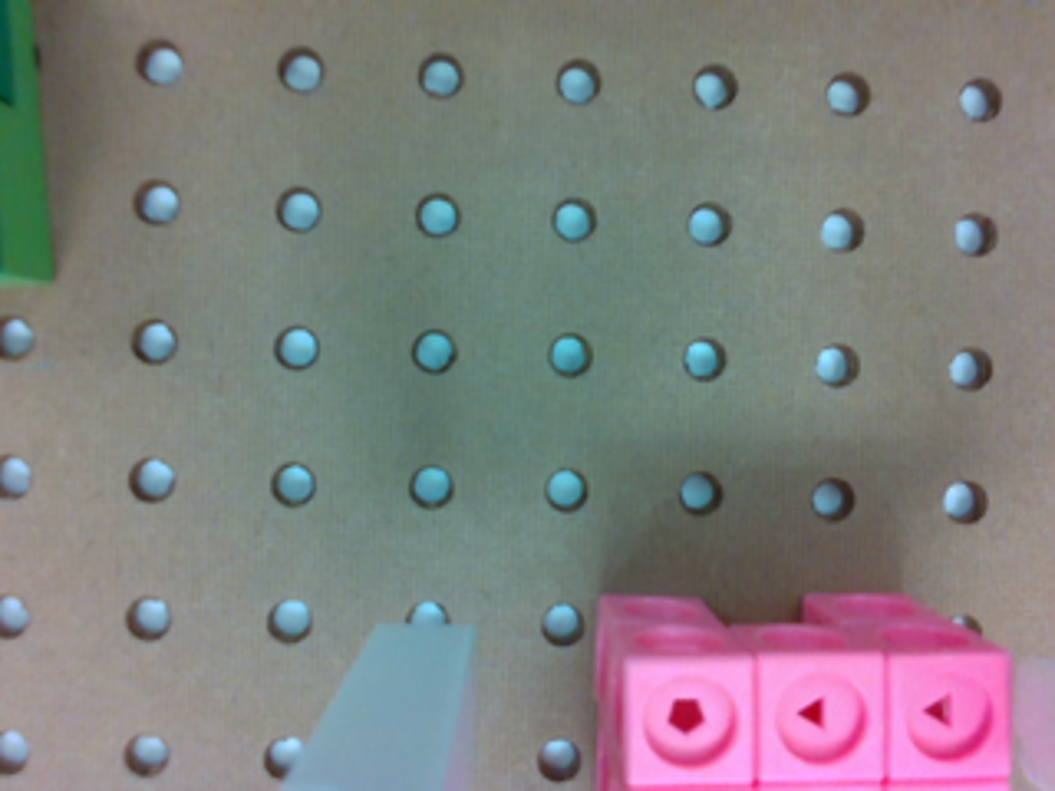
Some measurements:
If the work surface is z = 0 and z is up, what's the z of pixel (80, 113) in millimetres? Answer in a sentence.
Relative to the work surface, the height of pixel (80, 113) is 0 mm.
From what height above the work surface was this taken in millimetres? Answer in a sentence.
The camera is 189 mm above the work surface.
